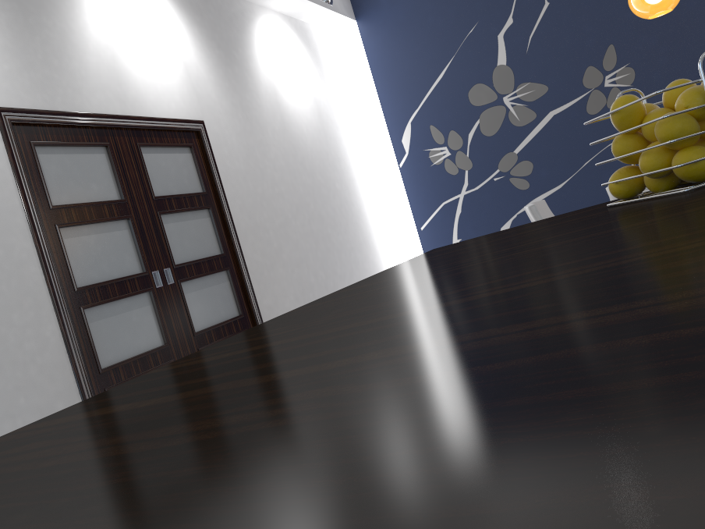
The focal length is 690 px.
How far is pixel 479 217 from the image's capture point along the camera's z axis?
7282 millimetres

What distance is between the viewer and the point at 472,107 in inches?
281

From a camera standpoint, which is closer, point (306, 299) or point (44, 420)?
point (44, 420)

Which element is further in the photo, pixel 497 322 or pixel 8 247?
pixel 8 247

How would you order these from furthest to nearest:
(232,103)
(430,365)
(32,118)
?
(232,103), (32,118), (430,365)

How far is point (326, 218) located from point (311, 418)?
6.12 metres

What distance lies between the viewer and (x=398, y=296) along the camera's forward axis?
0.67 m

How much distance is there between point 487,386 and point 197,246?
4520 millimetres

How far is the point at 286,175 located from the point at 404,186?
2012 mm

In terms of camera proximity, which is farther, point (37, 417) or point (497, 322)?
point (37, 417)

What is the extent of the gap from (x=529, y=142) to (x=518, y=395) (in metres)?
7.07

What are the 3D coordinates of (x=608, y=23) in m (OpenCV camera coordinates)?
(2.40, -2.26, 6.52)

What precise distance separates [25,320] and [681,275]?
3390mm

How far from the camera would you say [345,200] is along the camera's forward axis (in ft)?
22.5

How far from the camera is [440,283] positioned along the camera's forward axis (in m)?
0.67

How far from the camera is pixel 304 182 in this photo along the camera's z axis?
6.16 m

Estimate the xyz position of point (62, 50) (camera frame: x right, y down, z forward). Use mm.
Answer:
(-1656, -1224, 3909)

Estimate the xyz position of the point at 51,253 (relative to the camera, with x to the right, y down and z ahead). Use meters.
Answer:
(-1.53, -0.05, 3.48)

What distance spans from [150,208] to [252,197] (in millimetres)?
1171

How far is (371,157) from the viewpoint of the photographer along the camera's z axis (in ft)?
25.4

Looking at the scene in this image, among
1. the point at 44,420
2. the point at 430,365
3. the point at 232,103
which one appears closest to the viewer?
the point at 430,365

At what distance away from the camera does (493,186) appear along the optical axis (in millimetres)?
7178

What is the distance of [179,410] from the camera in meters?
0.39
